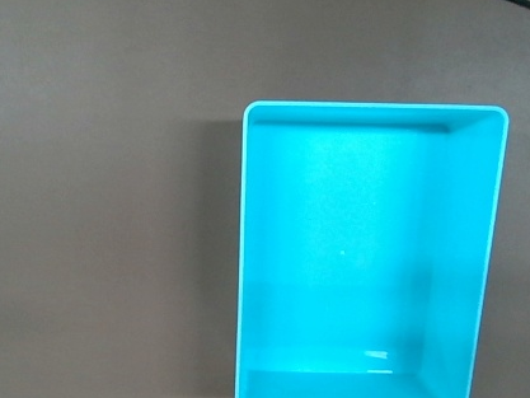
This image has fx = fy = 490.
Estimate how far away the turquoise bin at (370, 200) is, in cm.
50.8
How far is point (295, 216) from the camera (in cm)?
56.5
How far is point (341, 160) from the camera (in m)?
0.549
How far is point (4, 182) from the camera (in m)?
0.566
